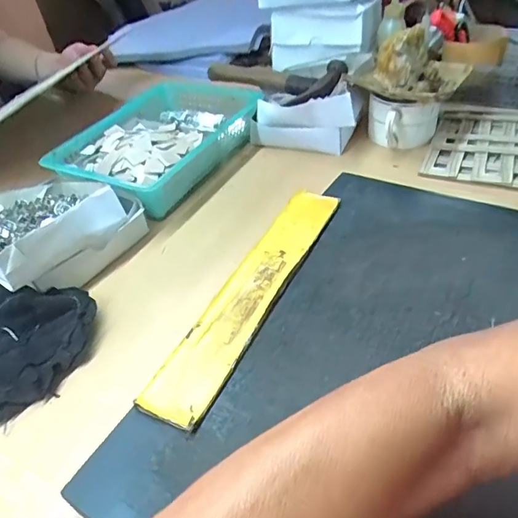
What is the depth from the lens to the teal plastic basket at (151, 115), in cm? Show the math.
Opposite edges: (39, 163), (262, 94)
Physical size across the view ≈ 29.9 cm
Size in pixels = √((262 − 39)² + (163 − 94)²) = 233 px
Focal length ≈ 470 px
Distance = focal length × physical size ÷ size in pixels = 470 × 29.9 ÷ 233 = 60.3 cm
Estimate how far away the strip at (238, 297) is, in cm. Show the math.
Opposite edges: (332, 196), (160, 419)
Physical size across the view ≈ 23.3 cm
Size in pixels = √((332 − 160)² + (419 − 196)²) = 282 px
Distance = focal length × physical size ÷ size in pixels = 470 × 23.3 ÷ 282 = 38.8 cm
